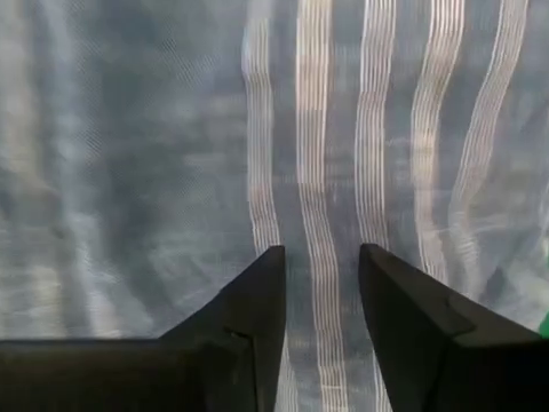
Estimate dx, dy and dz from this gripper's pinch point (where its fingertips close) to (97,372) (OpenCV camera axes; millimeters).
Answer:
(-30, -3, -74)

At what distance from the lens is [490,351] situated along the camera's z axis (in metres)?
0.049

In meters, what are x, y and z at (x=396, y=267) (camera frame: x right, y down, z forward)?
(0.029, 0.015, 0.087)

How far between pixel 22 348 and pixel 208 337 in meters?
0.027

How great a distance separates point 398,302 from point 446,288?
0.010 m

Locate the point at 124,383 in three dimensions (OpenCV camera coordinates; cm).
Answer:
(-1.4, 1.7, 3.5)

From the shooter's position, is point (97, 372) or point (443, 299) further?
point (443, 299)

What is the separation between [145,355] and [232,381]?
0.021m

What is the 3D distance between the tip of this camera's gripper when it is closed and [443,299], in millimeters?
43

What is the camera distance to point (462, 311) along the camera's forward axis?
0.065 m

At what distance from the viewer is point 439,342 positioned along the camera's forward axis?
5.9cm

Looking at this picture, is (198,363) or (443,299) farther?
(443,299)

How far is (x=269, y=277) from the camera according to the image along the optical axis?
0.084 m

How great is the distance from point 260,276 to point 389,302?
0.095ft

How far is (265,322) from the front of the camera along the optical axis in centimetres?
7.5

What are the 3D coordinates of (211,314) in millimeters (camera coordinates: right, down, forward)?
(-11, 19, 67)

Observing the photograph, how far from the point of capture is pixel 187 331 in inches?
2.42

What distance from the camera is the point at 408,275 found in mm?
82

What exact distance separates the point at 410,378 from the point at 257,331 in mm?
32

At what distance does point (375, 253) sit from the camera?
97mm

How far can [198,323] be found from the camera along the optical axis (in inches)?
2.51
